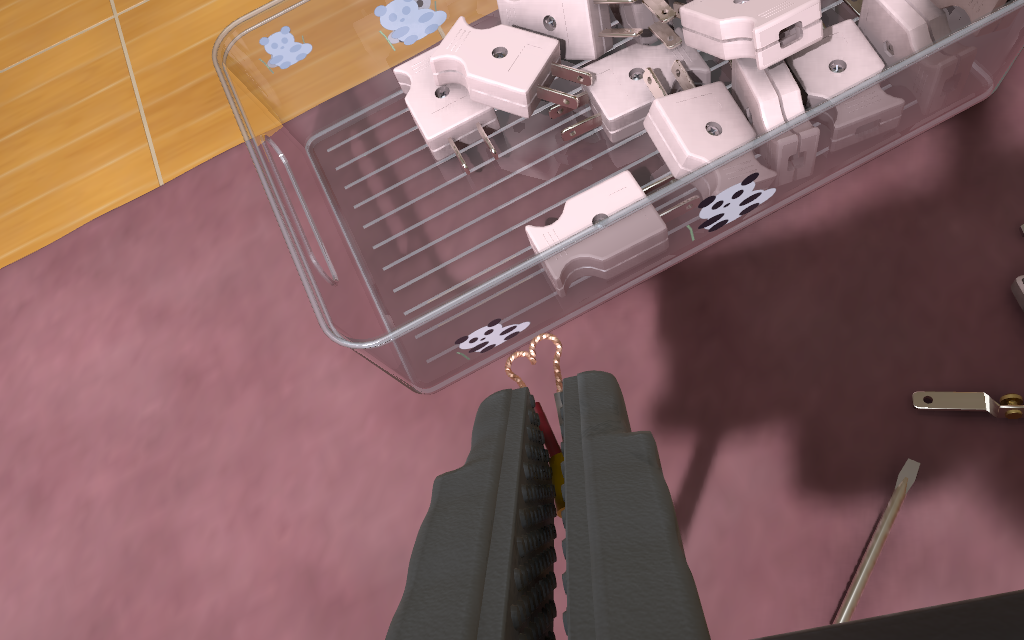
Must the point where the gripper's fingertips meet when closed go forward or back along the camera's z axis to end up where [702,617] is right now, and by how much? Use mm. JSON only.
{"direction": "back", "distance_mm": 91}

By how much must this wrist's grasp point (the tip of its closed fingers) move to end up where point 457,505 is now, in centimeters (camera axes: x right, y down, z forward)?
(-1.8, 0.5, -5.1)

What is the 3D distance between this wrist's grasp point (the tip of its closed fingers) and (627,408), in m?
0.115

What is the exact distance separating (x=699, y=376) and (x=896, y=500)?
72 millimetres

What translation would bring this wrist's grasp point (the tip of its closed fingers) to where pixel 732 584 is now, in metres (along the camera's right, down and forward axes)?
(0.057, 0.057, 0.079)

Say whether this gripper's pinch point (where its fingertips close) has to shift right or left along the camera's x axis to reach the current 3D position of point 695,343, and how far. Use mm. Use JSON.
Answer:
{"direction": "right", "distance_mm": 54}

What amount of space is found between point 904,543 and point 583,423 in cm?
15.7

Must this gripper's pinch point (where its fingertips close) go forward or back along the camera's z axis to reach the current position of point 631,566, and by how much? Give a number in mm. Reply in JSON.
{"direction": "back", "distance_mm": 80}

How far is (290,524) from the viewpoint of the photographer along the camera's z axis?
0.991 ft

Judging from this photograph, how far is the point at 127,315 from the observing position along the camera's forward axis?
0.357 metres

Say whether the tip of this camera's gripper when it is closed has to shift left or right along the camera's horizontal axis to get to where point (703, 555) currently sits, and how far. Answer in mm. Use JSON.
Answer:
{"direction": "right", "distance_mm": 50}

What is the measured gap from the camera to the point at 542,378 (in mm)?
306

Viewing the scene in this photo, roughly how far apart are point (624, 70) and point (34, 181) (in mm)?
1060

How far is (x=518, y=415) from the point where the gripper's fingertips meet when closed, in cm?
2.1

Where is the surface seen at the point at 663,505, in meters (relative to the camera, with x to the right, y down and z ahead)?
(0.021, 0.025, 0.117)

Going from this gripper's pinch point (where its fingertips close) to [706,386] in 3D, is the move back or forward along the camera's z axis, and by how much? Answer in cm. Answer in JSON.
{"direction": "forward", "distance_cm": 10.8}

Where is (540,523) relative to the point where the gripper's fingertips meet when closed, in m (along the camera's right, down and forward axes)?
(-0.005, 0.012, -0.033)

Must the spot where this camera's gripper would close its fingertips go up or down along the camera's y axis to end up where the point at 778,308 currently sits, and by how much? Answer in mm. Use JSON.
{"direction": "up", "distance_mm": 28}

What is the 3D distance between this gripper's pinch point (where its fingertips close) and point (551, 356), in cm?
12.6

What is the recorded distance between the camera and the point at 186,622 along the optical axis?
0.966ft
